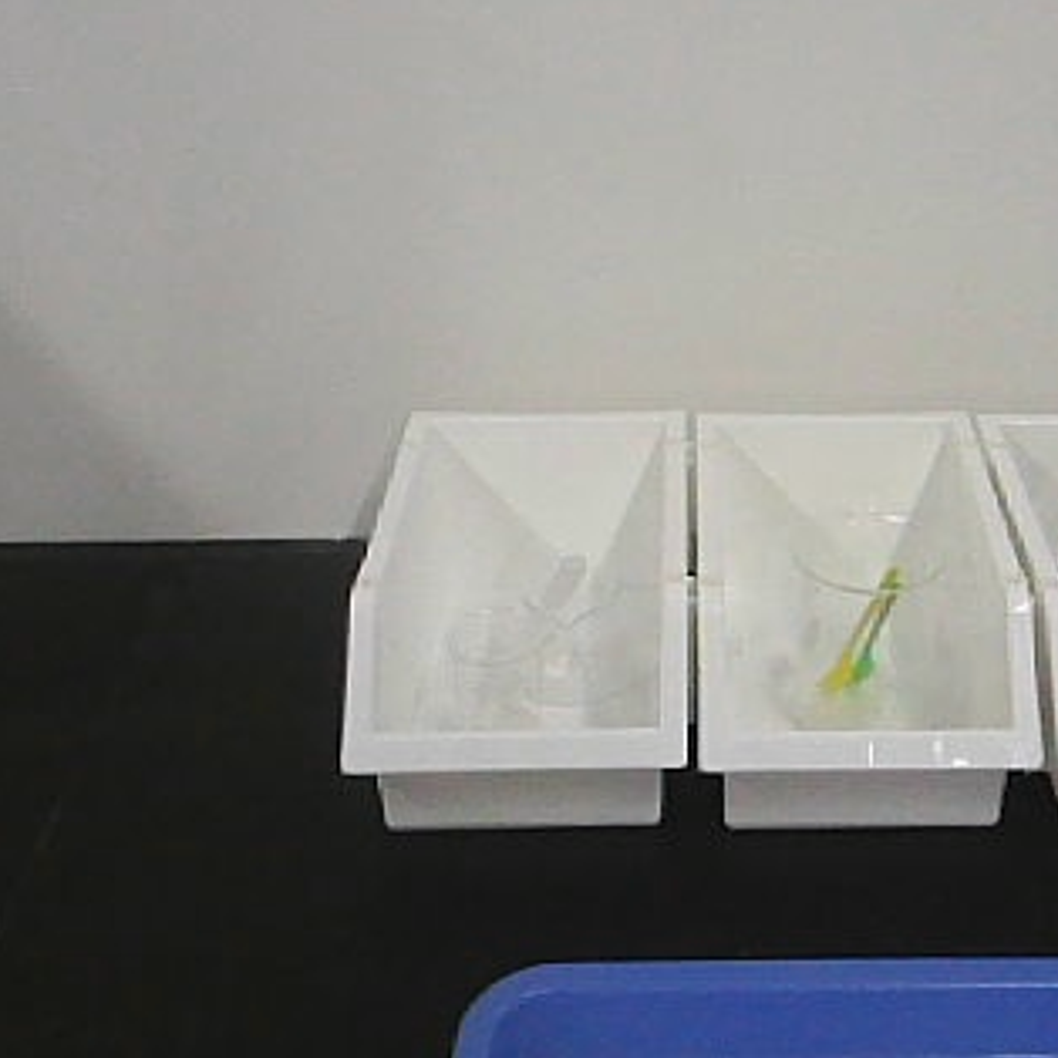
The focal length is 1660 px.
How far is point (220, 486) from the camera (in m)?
1.006
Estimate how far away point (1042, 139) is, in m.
0.925
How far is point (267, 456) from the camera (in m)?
0.994
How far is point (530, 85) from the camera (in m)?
0.908
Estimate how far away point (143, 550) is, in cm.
101.3
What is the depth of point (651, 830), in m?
0.782
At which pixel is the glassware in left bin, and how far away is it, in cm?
(534, 665), 88.0 cm
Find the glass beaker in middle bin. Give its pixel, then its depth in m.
(854, 591), 0.941 m
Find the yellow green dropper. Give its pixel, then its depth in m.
(854, 668), 0.860 m
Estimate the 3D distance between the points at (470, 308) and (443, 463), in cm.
9.7
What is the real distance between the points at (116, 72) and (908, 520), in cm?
50.2
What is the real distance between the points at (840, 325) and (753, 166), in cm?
10.9
